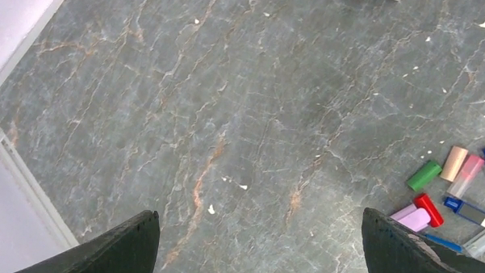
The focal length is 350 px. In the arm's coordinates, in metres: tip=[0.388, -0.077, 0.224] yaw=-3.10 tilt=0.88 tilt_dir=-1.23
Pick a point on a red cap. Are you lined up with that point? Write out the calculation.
Red cap: at (423, 202)
Going straight down, the gripper lands at: (332, 181)
Error right in the picture: about 0.082 m
Error up in the picture: about -0.016 m
Picture right, in the arm's axes = (cos(yaw), sin(yaw)) = (cos(-3.10), sin(-3.10)) = (-0.999, -0.042)
Picture up, in the arm's axes = (-sin(yaw), cos(yaw)) = (0.042, -0.999)
Move = error right * picture right + error up * picture up = 0.082 * (-0.999, -0.042) + (-0.016) * (0.042, -0.999) = (-0.083, 0.013) m
Goal = tip + move = (0.388, -0.077) + (-0.083, 0.013) = (0.305, -0.064) m
Length of the move = sqrt((-0.083)^2 + 0.013^2) = 0.084 m
Lined up (within 0.02 m)? 0.084 >= 0.02, so no
